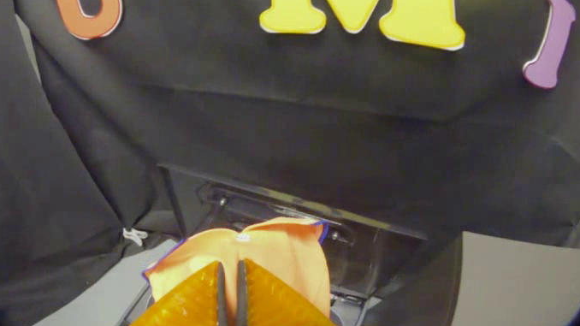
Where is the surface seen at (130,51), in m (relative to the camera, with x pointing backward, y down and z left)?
(-0.583, -0.342, 0.408)

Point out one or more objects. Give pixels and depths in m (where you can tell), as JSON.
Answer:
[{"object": "garment", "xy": [280, 251]}, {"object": "raised glossy lid", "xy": [270, 205], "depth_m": 0.312}, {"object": "washing machine", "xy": [364, 251], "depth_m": 0.337}]

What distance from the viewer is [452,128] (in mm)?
529

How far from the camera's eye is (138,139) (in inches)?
33.56

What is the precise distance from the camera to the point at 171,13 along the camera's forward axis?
0.477m

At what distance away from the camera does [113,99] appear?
2.411ft

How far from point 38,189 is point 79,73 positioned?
0.594 metres

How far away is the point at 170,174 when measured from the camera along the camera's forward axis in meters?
0.334

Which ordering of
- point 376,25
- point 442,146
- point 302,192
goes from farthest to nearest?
point 302,192, point 442,146, point 376,25

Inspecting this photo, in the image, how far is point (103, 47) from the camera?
1.916 feet

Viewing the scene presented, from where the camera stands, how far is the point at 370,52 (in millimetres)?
461

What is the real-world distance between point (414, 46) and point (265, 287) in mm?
498

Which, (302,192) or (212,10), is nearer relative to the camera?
(212,10)

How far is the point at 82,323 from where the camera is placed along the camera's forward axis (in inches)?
34.18

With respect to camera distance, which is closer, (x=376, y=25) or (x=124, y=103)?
(x=376, y=25)

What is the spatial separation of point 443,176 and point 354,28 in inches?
17.88

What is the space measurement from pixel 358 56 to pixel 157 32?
1.505 ft

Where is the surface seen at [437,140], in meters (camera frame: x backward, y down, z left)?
(-0.561, -0.053, -0.341)
